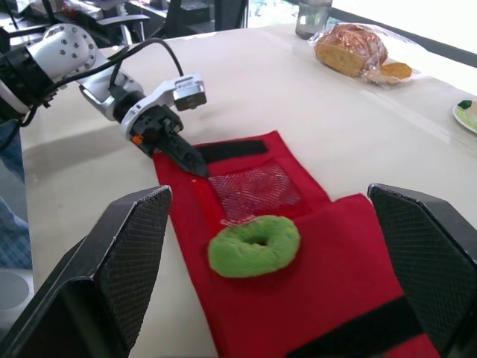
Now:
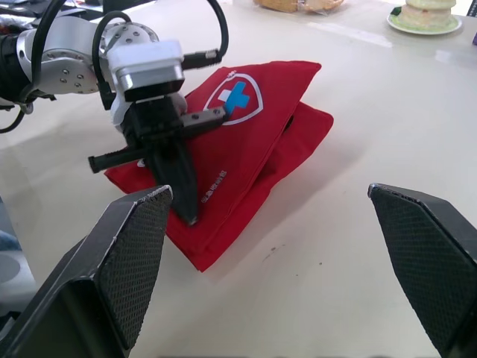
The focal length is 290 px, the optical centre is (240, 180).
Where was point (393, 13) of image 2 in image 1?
[460, 105]
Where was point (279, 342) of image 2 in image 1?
out of view
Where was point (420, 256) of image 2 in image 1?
on the gripper
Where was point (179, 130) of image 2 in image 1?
moved
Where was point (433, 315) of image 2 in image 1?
on the gripper
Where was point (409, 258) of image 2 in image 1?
on the gripper
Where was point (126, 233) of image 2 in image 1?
on the gripper
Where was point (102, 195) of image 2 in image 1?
hidden
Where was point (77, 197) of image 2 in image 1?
hidden
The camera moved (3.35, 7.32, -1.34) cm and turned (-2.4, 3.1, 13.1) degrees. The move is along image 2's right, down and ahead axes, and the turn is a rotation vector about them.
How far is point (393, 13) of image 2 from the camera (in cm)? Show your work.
In image 1: (460, 105)
Lens distortion: small
Without the rotation = (460, 105) rotated by (2.4, -3.1, -13.1) degrees = (416, 50)
Parallax in y = 50 − 13 = 37 px
Pixels from centre = 50 − 180 = -130 px
Depth = (focal length × move down − pixels from centre × move ahead) ÷ parallax = (290 × 7.32 − (-130) × (-1.34)) ÷ 37 = (2122.8 − 174.2) ÷ 37 = 1948.6 ÷ 37 = 52.7 cm
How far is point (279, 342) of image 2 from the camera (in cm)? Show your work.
In image 1: out of view, so can't triangulate
Depth by eye ≈ 18.4 cm
